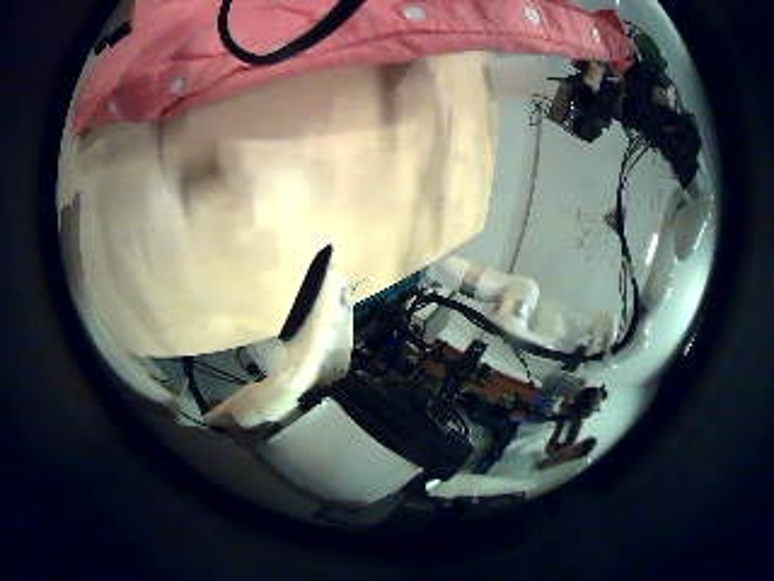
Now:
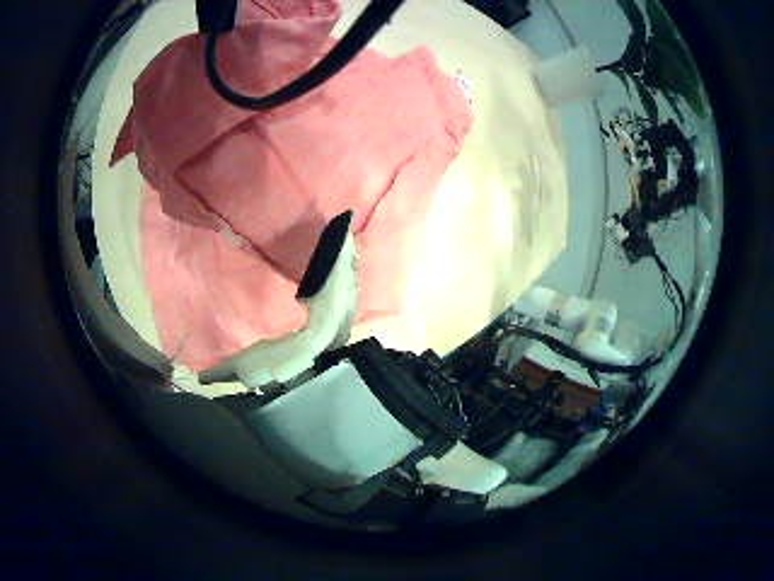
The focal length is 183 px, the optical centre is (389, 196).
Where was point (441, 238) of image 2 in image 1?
[357, 156]
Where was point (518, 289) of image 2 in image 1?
[434, 251]
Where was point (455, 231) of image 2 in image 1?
[373, 156]
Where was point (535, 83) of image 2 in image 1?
[486, 74]
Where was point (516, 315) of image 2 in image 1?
[429, 283]
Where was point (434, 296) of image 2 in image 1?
[341, 221]
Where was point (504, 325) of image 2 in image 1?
[417, 292]
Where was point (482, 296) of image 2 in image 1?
[395, 242]
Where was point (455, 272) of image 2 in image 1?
[368, 201]
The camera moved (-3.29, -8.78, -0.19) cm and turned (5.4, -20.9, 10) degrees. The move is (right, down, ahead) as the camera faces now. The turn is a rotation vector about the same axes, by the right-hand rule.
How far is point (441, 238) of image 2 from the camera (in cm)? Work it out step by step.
In image 1: (357, 156)
Lens distortion: small
Without the rotation = (357, 156) rotated by (-5.4, 20.9, -10) degrees = (419, 174)
Disparity in y = 174 - 238 = -64 px
Pixels from centre = 174 - 196 = -22 px
Depth = (focal length * move down - pixels from centre * move ahead) / disparity = (183 * (-8.78) - (-22) * (-0.19)) / (-64) = (-1606.74 - 4.18) / (-64) = -1610.92 / (-64) = 25.2 cm
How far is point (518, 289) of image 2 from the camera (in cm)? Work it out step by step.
In image 1: (434, 251)
Lens distortion: too large to triangulate
Depth ≈ 36.5 cm
